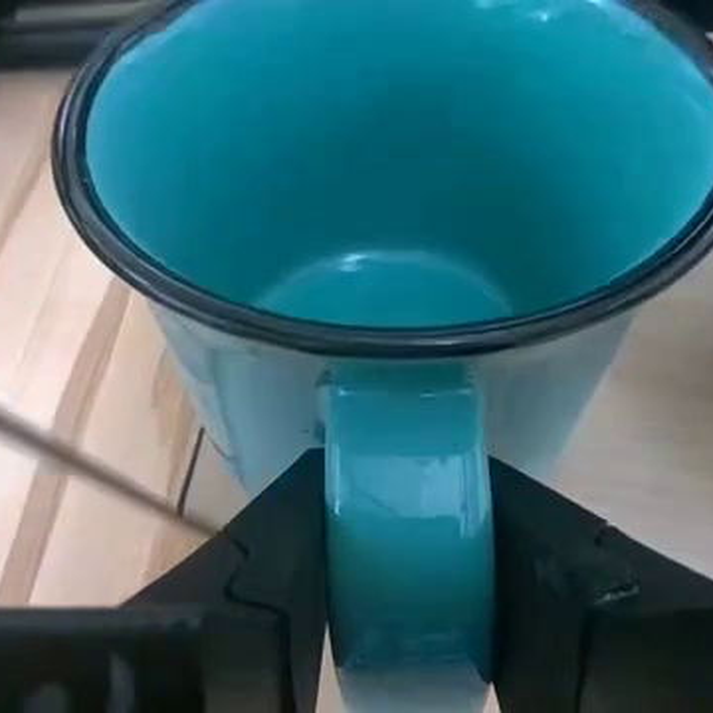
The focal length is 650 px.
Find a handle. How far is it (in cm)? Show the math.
Pixel: (407, 454)
Edges: (327, 540), (491, 535)
Size in the image = √((491 − 327)² + (540 − 535)²) = 164 px
Physical size ≈ 2.0 cm
Distance from the camera = focal length × physical size / size in the image = 650 × 2.0 / 164 = 7.9 cm
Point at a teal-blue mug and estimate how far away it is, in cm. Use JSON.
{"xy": [393, 187], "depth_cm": 16.5}
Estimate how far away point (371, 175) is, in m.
0.164
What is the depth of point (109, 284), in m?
0.290
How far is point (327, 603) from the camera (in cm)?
8.5
